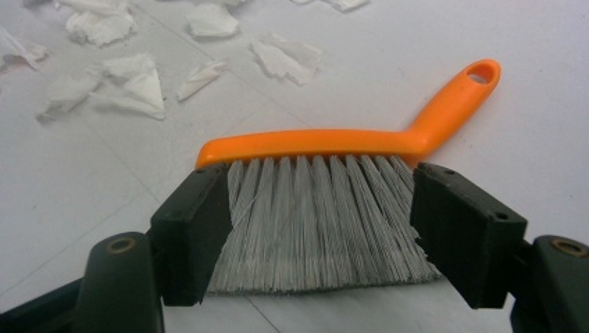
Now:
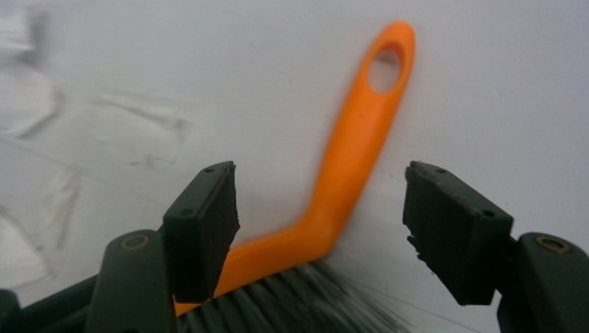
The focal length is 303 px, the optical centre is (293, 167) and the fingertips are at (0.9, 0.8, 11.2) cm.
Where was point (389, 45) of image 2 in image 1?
[483, 66]
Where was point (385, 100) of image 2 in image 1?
[479, 87]
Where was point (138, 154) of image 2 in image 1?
[276, 73]
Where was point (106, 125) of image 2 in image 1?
[261, 52]
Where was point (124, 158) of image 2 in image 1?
[265, 70]
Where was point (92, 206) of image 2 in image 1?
[223, 88]
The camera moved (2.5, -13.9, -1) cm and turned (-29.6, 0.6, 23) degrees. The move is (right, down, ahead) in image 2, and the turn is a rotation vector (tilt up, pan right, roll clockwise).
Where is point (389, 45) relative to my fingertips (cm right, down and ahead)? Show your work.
Same point in image 1: (483, 66)
Lens distortion: small
Corrected for the turn = (483, 66) rotated by (29.6, -0.6, -23) degrees = (453, -287)
Parallax in y = -287 - 45 = -332 px
Pixels from centre = -287 - 167 = -454 px
Depth = (focal length * move down - pixels from centre * move ahead) / parallax = (303 * (-13.9) - (-454) * (-1)) / (-332) = (-4211.7 - 454) / (-332) = -4665.7 / (-332) = 14.1 cm
Right of the camera = (x - centre x) * depth / focal length = (389 - 293) * 14.1 / 303 = 4.5 cm
Down from the camera = (y - centre y) * depth / focal length = (45 - 167) * 14.1 / 303 = -5.7 cm
From the fingertips = (right, down, depth) - fingertips = (4.5, -5.7, 14.1) - (0.9, 0.8, 11.2) = (3.6, -6.5, 2.9) cm
Would the fingertips close on that exact spot? no
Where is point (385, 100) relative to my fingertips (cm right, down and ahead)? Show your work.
Same point in image 1: (479, 87)
Lens distortion: small
Corrected for the turn = (479, 87) rotated by (29.6, -0.6, -23) degrees = (451, -237)
Parallax in y = -237 - 100 = -337 px
Pixels from centre = -237 - 167 = -404 px
Depth = (focal length * move down - pixels from centre * move ahead) / parallax = (303 * (-13.9) - (-404) * (-1)) / (-337) = (-4211.7 - 404) / (-337) = -4615.7 / (-337) = 13.7 cm
Right of the camera = (x - centre x) * depth / focal length = (385 - 293) * 13.7 / 303 = 4.2 cm
Down from the camera = (y - centre y) * depth / focal length = (100 - 167) * 13.7 / 303 = -3.0 cm
From the fingertips = (right, down, depth) - fingertips = (4.2, -3.0, 13.7) - (0.9, 0.8, 11.2) = (3.3, -3.8, 2.5) cm
Would the fingertips close on that exact spot? no
